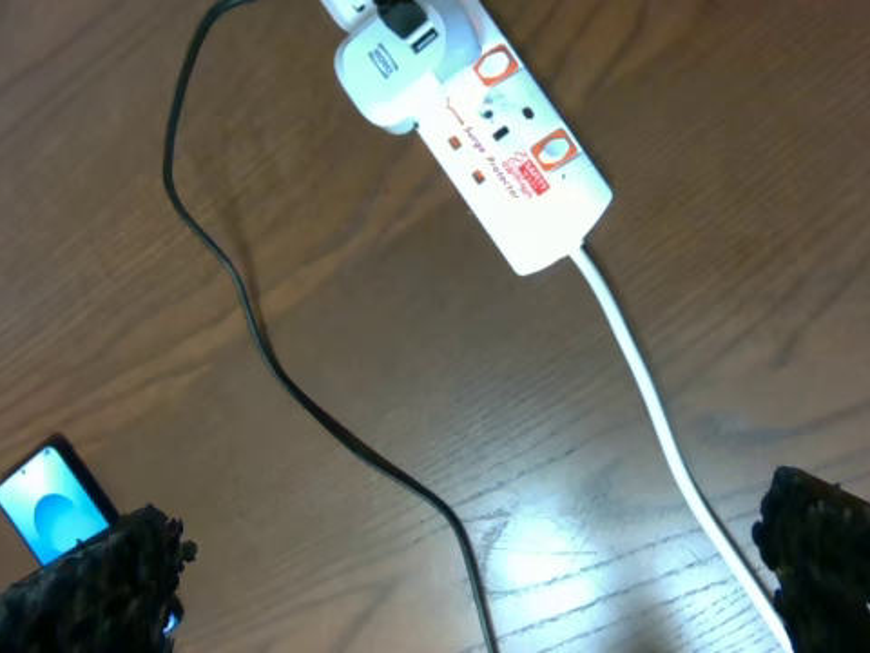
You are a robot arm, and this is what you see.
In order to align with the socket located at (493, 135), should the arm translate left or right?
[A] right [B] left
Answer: [A]
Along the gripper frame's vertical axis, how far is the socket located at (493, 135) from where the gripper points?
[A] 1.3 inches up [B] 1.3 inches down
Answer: [A]
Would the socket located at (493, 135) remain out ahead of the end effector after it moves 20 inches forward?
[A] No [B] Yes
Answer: [A]
